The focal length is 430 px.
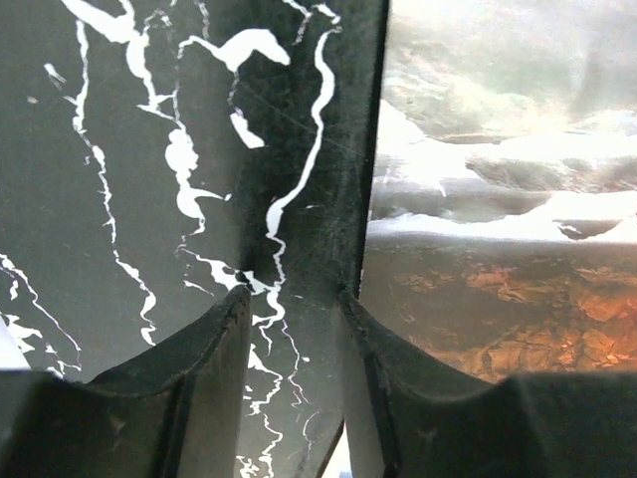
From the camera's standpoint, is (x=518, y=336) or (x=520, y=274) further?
(x=518, y=336)

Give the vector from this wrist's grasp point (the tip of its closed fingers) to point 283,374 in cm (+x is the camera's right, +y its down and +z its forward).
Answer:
(-0.5, 3.9, 3.3)

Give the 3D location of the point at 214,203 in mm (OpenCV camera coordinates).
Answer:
(-30, -10, 124)

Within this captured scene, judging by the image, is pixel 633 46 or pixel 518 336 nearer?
pixel 633 46

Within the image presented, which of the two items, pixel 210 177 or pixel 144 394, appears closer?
pixel 144 394

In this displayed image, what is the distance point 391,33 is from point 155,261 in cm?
9.9

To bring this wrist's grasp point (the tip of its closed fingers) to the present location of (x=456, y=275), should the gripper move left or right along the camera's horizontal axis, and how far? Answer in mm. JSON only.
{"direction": "right", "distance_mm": 53}

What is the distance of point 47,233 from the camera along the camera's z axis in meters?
0.133

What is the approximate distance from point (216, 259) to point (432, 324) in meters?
0.079

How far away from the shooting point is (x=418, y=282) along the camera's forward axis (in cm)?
14.1

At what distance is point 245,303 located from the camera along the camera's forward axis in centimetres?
13.4

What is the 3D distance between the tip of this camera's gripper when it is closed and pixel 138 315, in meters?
0.060

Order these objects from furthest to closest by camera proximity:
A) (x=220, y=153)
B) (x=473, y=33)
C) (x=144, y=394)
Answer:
(x=220, y=153) > (x=473, y=33) > (x=144, y=394)

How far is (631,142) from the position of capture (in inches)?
4.16

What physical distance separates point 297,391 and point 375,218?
0.332 feet

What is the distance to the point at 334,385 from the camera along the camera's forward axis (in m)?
0.186

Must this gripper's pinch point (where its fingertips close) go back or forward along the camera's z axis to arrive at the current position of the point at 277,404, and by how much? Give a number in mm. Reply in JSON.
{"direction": "forward", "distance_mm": 50}

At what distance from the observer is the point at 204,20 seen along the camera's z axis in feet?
0.302

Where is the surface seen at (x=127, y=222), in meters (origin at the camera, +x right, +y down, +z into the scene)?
(-0.059, -0.005, 0.130)

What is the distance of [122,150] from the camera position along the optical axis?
113 mm

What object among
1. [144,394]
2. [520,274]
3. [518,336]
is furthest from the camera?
[518,336]

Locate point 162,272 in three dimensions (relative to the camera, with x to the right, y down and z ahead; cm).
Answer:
(-5.3, 1.1, 14.3)

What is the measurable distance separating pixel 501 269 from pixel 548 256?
1.4 cm

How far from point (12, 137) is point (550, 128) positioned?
5.43 inches

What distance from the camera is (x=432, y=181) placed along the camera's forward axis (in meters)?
0.116

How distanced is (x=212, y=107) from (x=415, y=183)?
5.6 centimetres

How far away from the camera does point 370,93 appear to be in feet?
0.334
